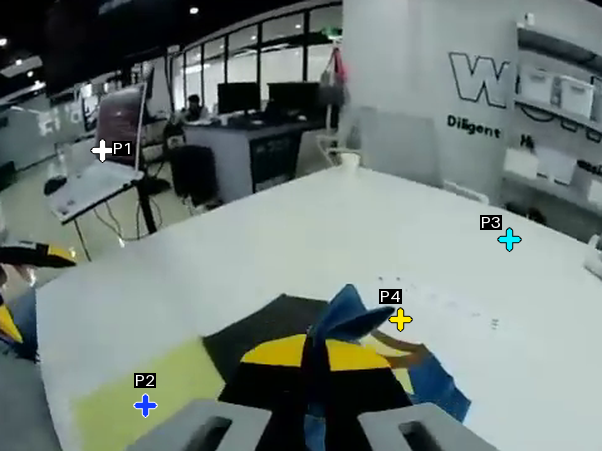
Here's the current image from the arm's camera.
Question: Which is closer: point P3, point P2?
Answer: point P2

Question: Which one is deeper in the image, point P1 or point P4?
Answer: point P1

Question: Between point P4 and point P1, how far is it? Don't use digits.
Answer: ninety-two centimetres

